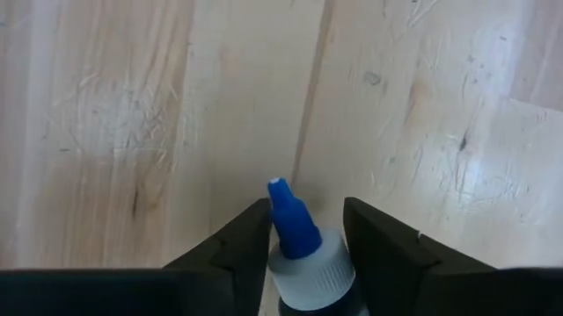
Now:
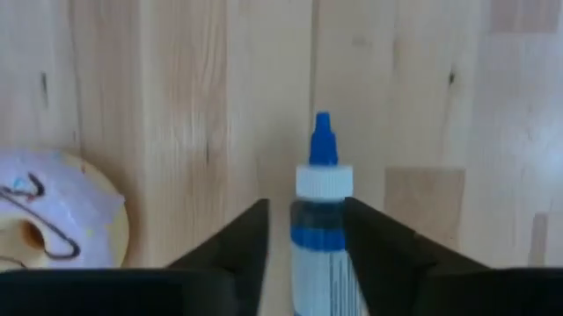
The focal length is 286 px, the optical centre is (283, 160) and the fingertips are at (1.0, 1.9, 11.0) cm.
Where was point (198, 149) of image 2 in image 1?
[120, 195]
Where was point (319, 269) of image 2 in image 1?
out of view
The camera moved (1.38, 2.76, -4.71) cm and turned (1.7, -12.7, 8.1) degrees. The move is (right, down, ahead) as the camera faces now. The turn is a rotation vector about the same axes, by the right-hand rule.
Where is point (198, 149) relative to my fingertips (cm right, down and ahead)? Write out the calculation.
Same point in image 1: (120, 195)
Lens distortion: small
Corrected for the turn = (120, 195) rotated by (-1.7, 12.7, -8.1) degrees = (201, 217)
Shift in y = 217 - 149 = 68 px
Pixels from centre = 217 - 160 = 57 px
Depth = (focal length * move down - pixels from centre * move ahead) / shift = (286 * 2.76 - 57 * (-4.71)) / 68 = (789.36 - (-268.47)) / 68 = 1057.83 / 68 = 15.6 cm
Right of the camera = (x - centre x) * depth / focal length = (198 - 283) * 15.6 / 286 = -4.6 cm
Down from the camera = (y - centre y) * depth / focal length = (149 - 160) * 15.6 / 286 = -0.6 cm
Offset = (right, down, depth) - fingertips = (-4.6, -0.6, 15.6) - (1.0, 1.9, 11.0) = (-5.6, -2.5, 4.6) cm
Between the fingers? no
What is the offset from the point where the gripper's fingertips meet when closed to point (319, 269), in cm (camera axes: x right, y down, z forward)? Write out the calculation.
Same point in image 1: out of view, so can't triangulate
Depth ~ 12.2 cm
Right of the camera = (x - centre x) * depth / focal length = (319 - 283) * 12.2 / 286 = 1.5 cm
Down from the camera = (y - centre y) * depth / focal length = (269 - 160) * 12.2 / 286 = 4.6 cm
Offset = (right, down, depth) - fingertips = (1.5, 4.6, 12.2) - (1.0, 1.9, 11.0) = (0.5, 2.7, 1.2) cm
Between the fingers? no
